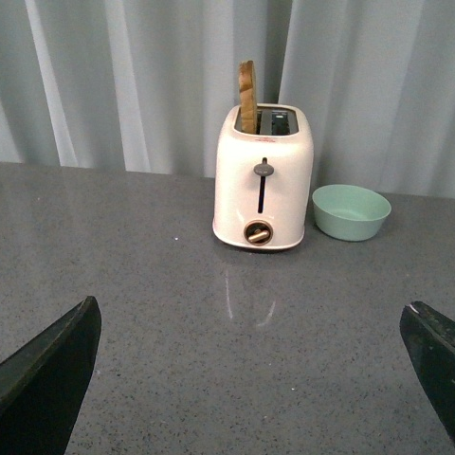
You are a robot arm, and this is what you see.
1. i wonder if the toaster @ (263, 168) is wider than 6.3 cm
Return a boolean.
true
